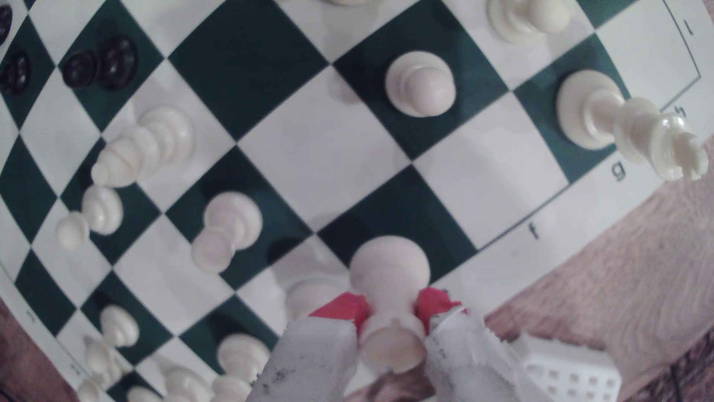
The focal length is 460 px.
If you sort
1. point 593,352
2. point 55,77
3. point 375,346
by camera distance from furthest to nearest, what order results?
1. point 593,352
2. point 55,77
3. point 375,346

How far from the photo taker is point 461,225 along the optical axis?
14.1cm

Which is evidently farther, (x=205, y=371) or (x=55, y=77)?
(x=205, y=371)

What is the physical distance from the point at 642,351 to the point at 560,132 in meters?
0.116

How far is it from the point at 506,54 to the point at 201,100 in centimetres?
9.2

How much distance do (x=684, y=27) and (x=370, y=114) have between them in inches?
4.80

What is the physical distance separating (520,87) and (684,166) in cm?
6.2

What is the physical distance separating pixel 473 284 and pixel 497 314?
17mm

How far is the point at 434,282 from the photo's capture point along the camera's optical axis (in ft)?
0.487

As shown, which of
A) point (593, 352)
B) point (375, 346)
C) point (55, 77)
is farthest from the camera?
point (593, 352)

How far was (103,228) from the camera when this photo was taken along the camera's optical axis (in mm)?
133

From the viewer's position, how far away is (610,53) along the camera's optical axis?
0.121 metres

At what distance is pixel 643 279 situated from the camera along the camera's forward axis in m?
0.152

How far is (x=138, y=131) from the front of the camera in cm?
10.5

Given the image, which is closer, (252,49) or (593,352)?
(252,49)

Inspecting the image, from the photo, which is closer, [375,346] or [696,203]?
[375,346]

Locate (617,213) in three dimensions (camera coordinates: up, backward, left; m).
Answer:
(-0.001, -0.140, -0.085)

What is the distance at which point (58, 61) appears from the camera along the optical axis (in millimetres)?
118

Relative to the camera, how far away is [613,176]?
0.444 ft

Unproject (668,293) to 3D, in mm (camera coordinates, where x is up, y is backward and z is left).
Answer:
(-36, -155, -127)

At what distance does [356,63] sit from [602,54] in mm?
78

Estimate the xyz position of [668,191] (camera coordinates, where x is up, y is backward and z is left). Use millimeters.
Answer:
(7, -138, -110)

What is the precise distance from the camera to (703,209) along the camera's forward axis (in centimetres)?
14.1
